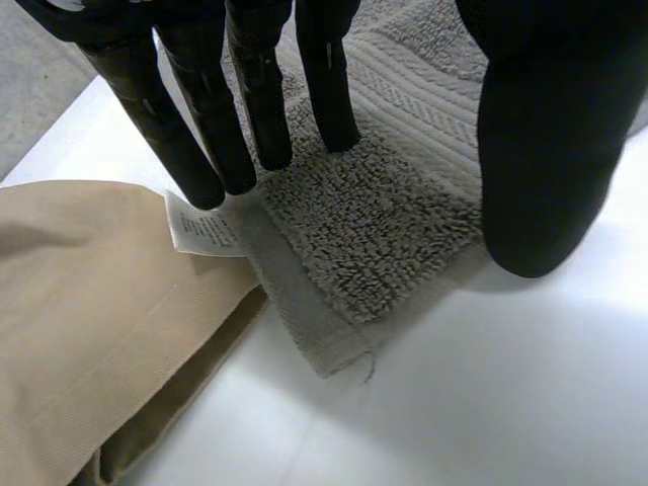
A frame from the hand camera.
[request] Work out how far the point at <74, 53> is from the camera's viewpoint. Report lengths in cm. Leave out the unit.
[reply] 47.9
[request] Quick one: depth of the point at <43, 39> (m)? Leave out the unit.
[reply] 0.451
